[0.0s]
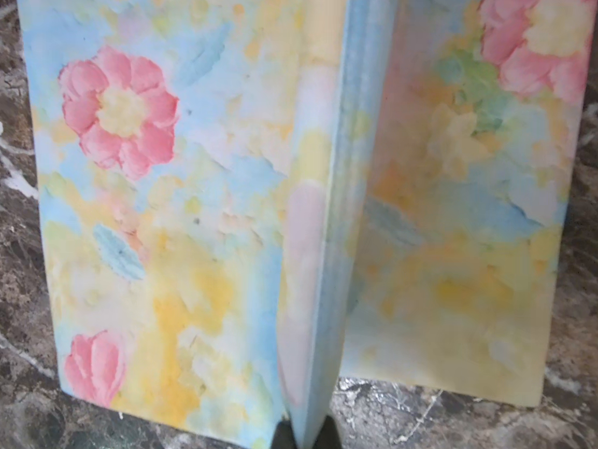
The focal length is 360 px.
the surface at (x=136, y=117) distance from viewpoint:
15 cm.
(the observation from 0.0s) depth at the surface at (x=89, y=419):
20 cm.
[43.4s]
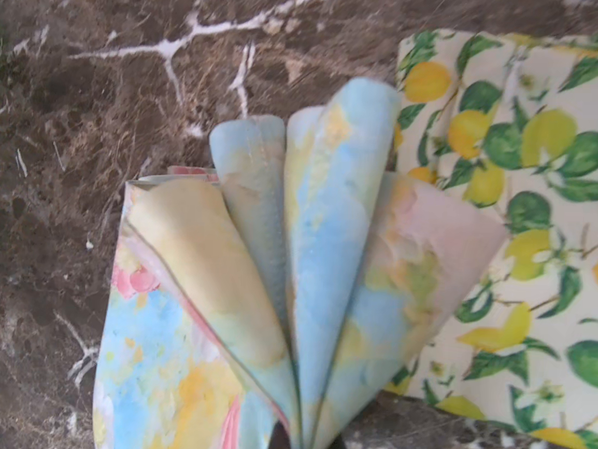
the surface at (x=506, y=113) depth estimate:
17 cm.
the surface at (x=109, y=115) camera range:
29 cm.
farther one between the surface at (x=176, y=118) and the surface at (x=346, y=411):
The surface at (x=176, y=118).
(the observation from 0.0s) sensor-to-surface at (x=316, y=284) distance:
9 cm.
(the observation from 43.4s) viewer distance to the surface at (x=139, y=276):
19 cm.
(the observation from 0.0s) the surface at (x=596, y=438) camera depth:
14 cm.
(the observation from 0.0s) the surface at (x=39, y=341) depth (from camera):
20 cm.
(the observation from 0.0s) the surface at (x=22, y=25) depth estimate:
17 cm.
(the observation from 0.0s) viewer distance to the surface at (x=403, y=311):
14 cm.
